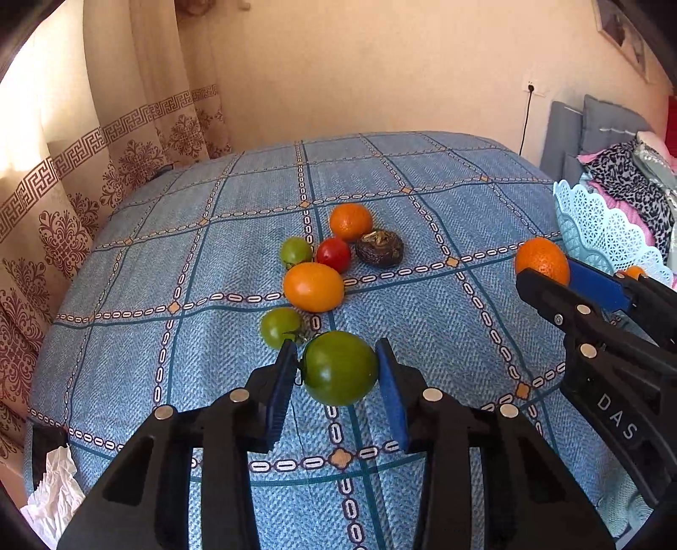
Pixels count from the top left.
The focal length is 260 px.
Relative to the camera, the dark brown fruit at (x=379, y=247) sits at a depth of 0.209 metres.
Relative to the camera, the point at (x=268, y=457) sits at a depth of 0.123 metres.
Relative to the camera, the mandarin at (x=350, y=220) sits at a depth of 0.228 metres.
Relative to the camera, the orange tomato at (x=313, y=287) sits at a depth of 0.177 metres.
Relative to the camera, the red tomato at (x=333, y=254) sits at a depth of 0.208 metres.
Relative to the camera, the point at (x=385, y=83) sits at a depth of 0.859 metres.
